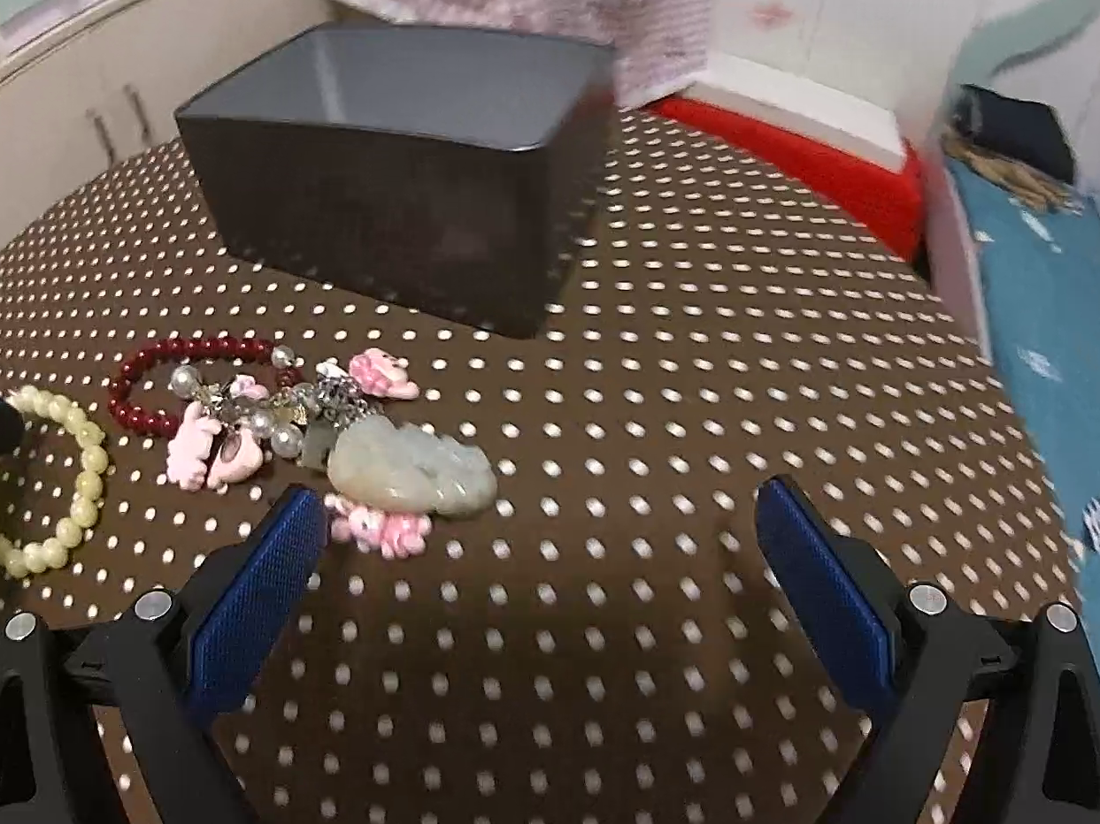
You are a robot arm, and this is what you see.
Question: Before I go further, how long is the pale jade pendant? Give it in centimeters.
Answer: 4.4 cm

Question: The pale jade pendant — depth? Give it in centimeters.
Answer: 13.3 cm

